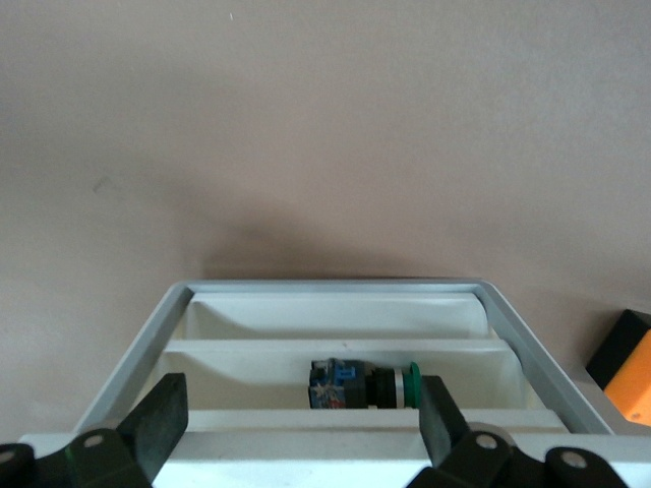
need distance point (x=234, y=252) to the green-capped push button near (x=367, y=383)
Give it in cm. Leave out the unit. 16.5
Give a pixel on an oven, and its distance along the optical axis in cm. Oven not found
